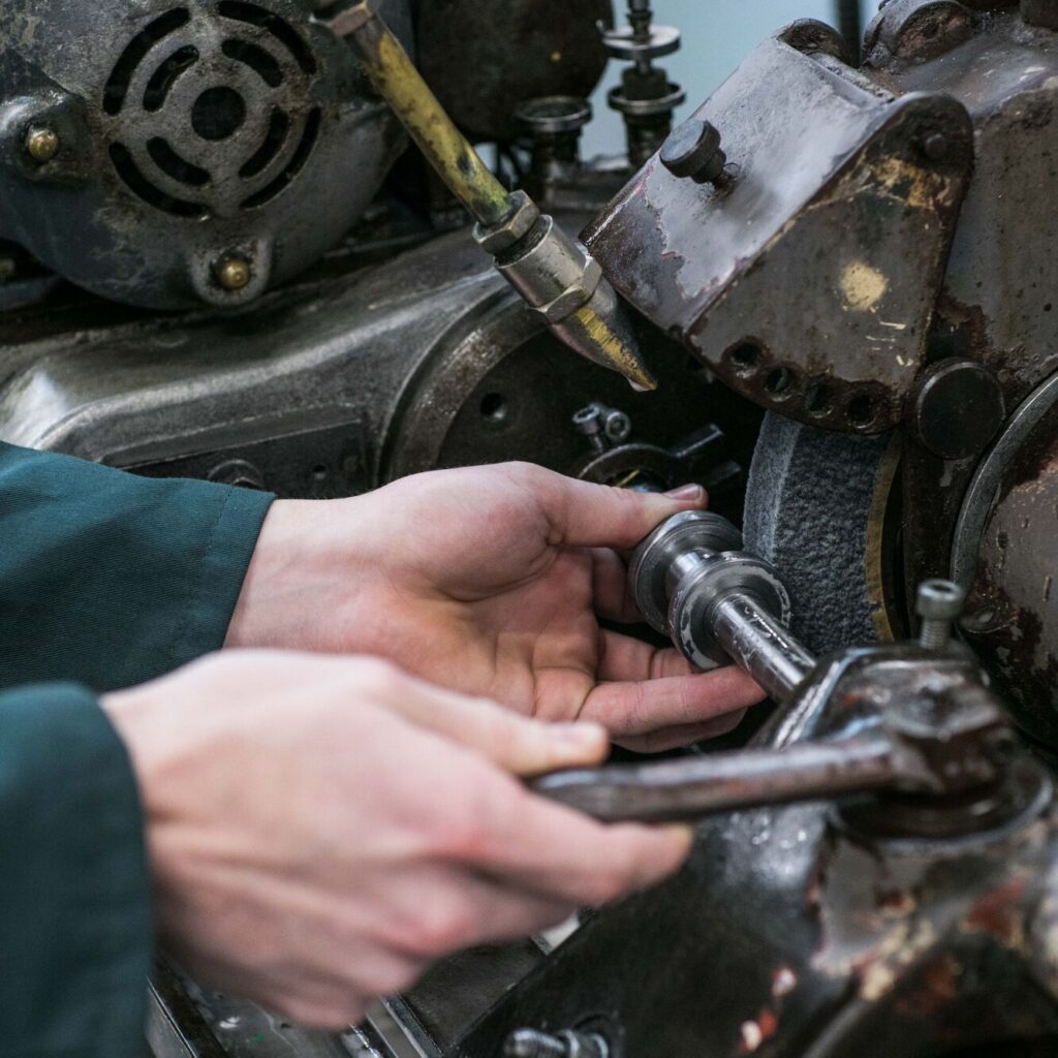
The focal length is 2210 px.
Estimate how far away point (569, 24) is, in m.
1.06
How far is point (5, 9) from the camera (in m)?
0.89
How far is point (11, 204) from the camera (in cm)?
95.6
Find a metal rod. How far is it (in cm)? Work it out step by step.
Location: (727, 780)
Opposite edges: (536, 792), (898, 764)
Size in the image = sqrt((898 - 536)^2 + (792 - 764)^2) = 363 px
True size: about 9.8 cm
Distance from the camera = focal length * true size / size in the image = 2210 * 9.8 / 363 = 59.7 cm
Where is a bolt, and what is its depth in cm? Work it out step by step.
Location: (937, 612)
Opposite edges: (931, 650), (942, 580)
Size in the image = sqrt((942 - 931)^2 + (650 - 580)^2) = 71 px
True size: about 2.1 cm
Distance from the camera = focal length * true size / size in the image = 2210 * 2.1 / 71 = 65.4 cm
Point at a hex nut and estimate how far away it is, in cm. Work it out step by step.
Location: (509, 225)
Opposite edges: (483, 249), (534, 203)
Size in the image = sqrt((534 - 483)^2 + (249 - 203)^2) = 69 px
True size: about 2.7 cm
Distance from the camera = focal length * true size / size in the image = 2210 * 2.7 / 69 = 86.5 cm
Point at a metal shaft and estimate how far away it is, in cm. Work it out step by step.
Location: (760, 646)
Opposite edges: (718, 600), (797, 686)
Size in the image = sqrt((797 - 718)^2 + (686 - 600)^2) = 117 px
True size: about 4.2 cm
Distance from the camera = focal length * true size / size in the image = 2210 * 4.2 / 117 = 79.3 cm
